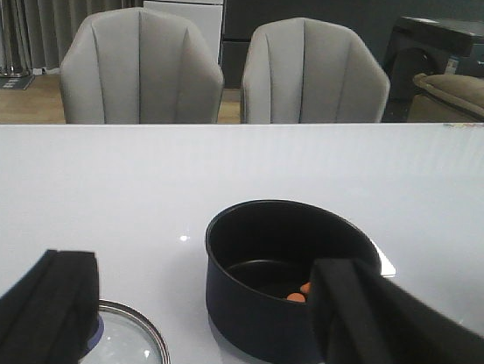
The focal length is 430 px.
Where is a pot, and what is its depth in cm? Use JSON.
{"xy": [274, 316], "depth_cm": 36.3}
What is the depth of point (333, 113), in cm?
142.9
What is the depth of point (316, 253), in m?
0.492
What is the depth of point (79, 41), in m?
1.241
